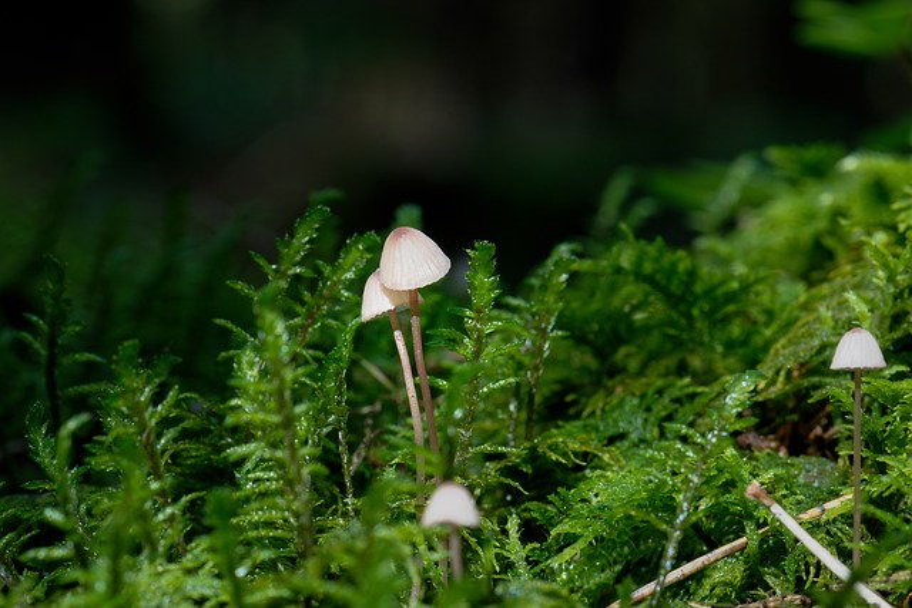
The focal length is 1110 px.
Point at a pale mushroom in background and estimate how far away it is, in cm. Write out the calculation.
Location: (858, 359)
Endpoints: (855, 567), (858, 328)
Span in the image = sqrt((858 - 855)^2 + (567 - 328)^2) = 239 px
Physical span: about 3.5 cm
Distance = focal length * physical span / span in the image = 1110 * 3.5 / 239 = 16.3 cm
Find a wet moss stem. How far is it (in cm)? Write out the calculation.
Location: (294, 467)
Endpoints: (277, 353), (302, 564)
Span in the image = sqrt((302 - 277)^2 + (564 - 353)^2) = 212 px
Physical span: about 2.9 cm
Distance = focal length * physical span / span in the image = 1110 * 2.9 / 212 = 15.2 cm
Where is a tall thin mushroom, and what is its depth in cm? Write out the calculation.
Location: (413, 275)
Endpoints: (405, 227), (436, 477)
Span in the image = sqrt((436 - 405)^2 + (477 - 227)^2) = 252 px
Physical span: about 3.8 cm
Distance = focal length * physical span / span in the image = 1110 * 3.8 / 252 = 16.7 cm
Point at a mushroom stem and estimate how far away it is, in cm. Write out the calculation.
Location: (857, 476)
Endpoints: (855, 567), (858, 369)
Span in the image = sqrt((858 - 855)^2 + (567 - 369)^2) = 198 px
Physical span: about 2.8 cm
Distance = focal length * physical span / span in the image = 1110 * 2.8 / 198 = 15.7 cm
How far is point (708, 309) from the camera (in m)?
0.222
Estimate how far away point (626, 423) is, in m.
0.199
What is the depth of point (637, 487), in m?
0.173
